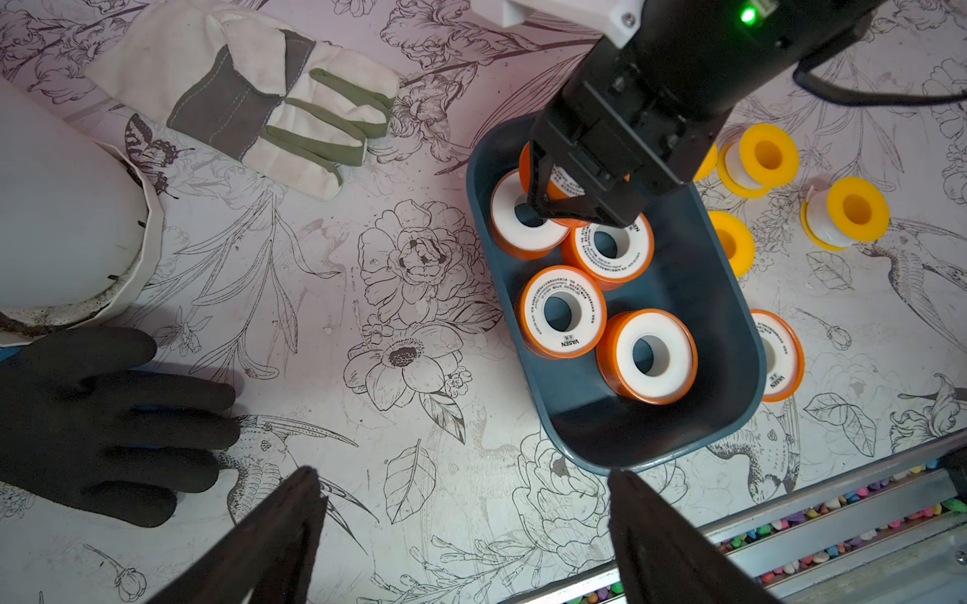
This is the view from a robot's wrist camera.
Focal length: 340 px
- To get to the white work glove at pixel [273, 95] in this view, which way must the black glove at pixel [106, 456] slide, left or right?
= right
- Does the orange spool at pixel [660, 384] lie to the right of the claw here?
= Yes
- Given the orange spool, is the white work glove at pixel [273, 95] down or up from it in the picture?
= up
- In the camera image, is the white work glove at pixel [273, 95] up or down from the black glove at pixel [106, 456]?
= up
